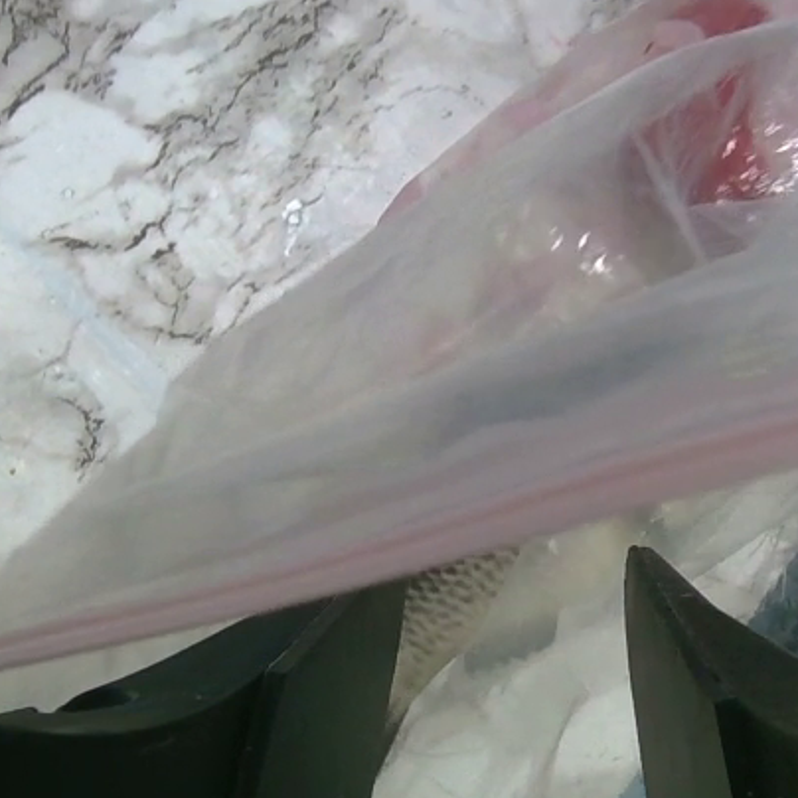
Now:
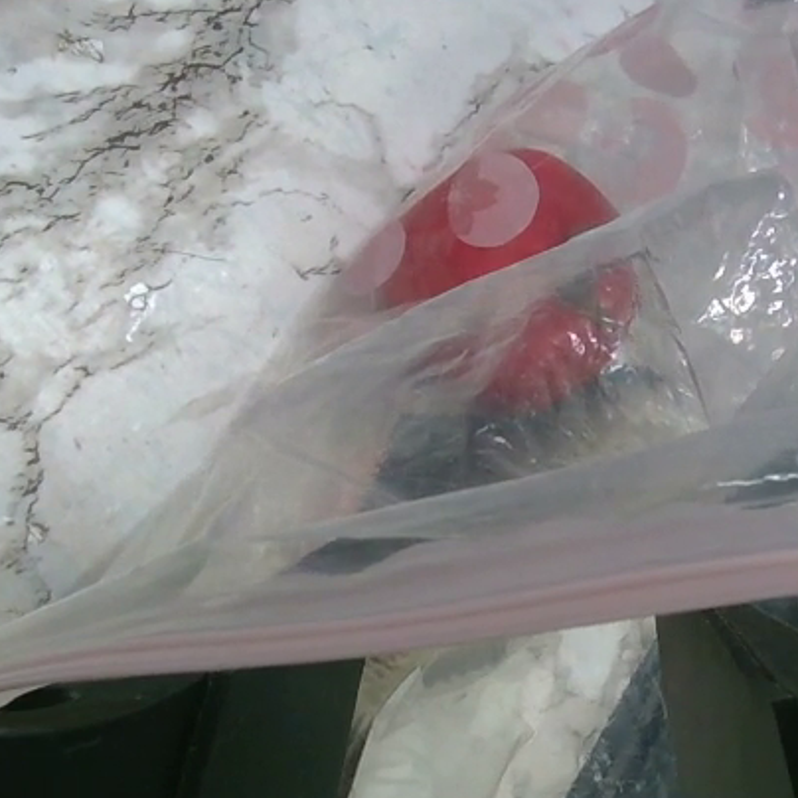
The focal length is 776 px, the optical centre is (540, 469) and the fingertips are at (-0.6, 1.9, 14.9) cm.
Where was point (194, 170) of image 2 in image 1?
[338, 80]
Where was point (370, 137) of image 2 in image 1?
[511, 15]
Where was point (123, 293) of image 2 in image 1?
[280, 211]
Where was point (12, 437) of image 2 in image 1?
[199, 350]
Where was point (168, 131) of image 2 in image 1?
[312, 43]
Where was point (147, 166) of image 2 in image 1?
[294, 83]
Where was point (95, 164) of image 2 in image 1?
[249, 88]
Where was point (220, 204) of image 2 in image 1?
[363, 111]
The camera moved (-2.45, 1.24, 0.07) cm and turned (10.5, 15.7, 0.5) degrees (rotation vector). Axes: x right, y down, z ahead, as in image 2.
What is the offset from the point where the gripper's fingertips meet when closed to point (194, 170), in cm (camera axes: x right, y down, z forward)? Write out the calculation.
In image 1: (338, 80)
Lens distortion: small
Corrected for the turn = (338, 80) rotated by (-10.5, -15.7, -0.5) degrees = (109, 215)
Shift in x = 109 - 194 = -85 px
Pixels from centre = 109 - 540 = -431 px
Depth = (focal length · move right - pixels from centre · move ahead) / shift = (776 · (-2.45) - (-431) · 0.07) / (-85) = (-1901.2 - (-30.17)) / (-85) = -1871.03 / (-85) = 22.0 cm
Right of the camera ≈ -9.9 cm
Down from the camera ≈ -8.6 cm
From the fingertips = (right, down, depth) - fingertips = (-9.9, -8.6, 22.0) - (-0.6, 1.9, 14.9) = (-9.3, -10.5, 7.1) cm
If I closed now, would that point be between the fingertips? no
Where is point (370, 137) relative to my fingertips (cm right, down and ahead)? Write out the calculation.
In image 1: (511, 15)
Lens distortion: small
Corrected for the turn = (511, 15) rotated by (-10.5, -15.7, -0.5) degrees = (299, 175)
Shift in x = 299 - 370 = -71 px
Pixels from centre = 299 - 540 = -241 px
Depth = (focal length · move right - pixels from centre · move ahead) / shift = (776 · (-2.45) - (-241) · 0.07) / (-71) = (-1901.2 - (-16.87)) / (-71) = -1884.33 / (-71) = 26.5 cm
Right of the camera = (x - centre x) · depth / focal length = (370 - 540) · 26.5 / 776 = -5.8 cm
Down from the camera = (y - centre y) · depth / focal length = (137 - 469) · 26.5 / 776 = -11.3 cm
From the fingertips = (right, down, depth) - fingertips = (-5.8, -11.3, 26.5) - (-0.6, 1.9, 14.9) = (-5.2, -13.2, 11.6) cm
If I closed now, would that point be between the fingertips? no
